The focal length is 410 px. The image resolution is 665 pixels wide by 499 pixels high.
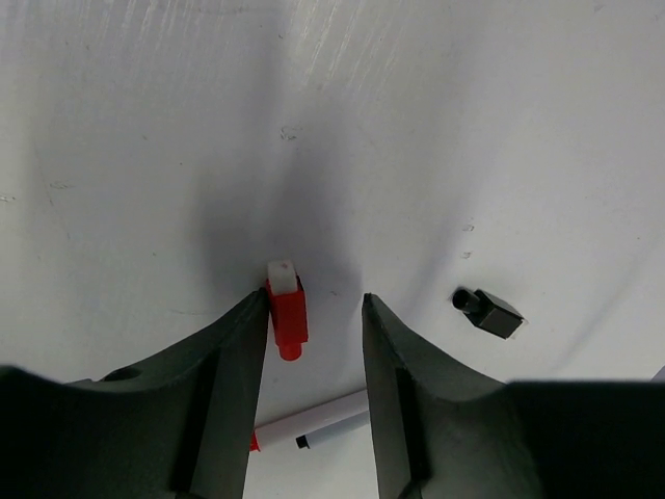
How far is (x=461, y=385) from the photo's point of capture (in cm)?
7.0

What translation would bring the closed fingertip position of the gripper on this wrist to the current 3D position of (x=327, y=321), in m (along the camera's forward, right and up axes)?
(0.016, 0.005, -0.010)

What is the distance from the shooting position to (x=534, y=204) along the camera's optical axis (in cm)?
16.3

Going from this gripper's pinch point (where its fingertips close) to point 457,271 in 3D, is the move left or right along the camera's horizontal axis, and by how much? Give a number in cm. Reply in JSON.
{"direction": "right", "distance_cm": 5.9}

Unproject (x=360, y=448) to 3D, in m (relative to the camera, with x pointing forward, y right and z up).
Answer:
(0.217, 0.016, -0.105)

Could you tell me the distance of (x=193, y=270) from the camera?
5.45 inches

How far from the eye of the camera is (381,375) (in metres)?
0.079

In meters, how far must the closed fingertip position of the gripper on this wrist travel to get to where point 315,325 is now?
0.020

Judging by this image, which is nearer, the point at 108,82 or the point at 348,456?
the point at 108,82

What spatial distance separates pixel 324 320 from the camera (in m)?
0.165

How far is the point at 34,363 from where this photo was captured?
140 millimetres

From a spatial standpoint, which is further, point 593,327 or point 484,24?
point 593,327

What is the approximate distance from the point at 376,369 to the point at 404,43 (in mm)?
93

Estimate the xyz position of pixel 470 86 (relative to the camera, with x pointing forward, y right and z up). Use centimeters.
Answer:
(13.1, 4.5, 5.4)

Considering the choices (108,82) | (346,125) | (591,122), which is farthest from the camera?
(591,122)

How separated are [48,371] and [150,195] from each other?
0.078 m

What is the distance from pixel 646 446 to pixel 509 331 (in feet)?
0.533

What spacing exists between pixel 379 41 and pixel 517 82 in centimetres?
5.2

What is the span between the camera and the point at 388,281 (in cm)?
16.3

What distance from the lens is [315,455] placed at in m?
0.209

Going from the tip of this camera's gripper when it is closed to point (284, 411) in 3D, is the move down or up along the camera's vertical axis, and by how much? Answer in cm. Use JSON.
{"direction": "down", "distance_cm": 5.5}

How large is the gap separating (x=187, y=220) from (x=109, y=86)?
0.140 feet

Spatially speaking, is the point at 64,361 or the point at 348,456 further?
the point at 348,456

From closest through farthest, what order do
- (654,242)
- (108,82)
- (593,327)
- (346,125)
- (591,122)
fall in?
1. (108,82)
2. (346,125)
3. (591,122)
4. (654,242)
5. (593,327)

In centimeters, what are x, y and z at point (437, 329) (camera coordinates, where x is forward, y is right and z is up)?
(18.5, 4.9, -3.5)

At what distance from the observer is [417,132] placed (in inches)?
5.29

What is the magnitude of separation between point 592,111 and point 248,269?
0.454ft
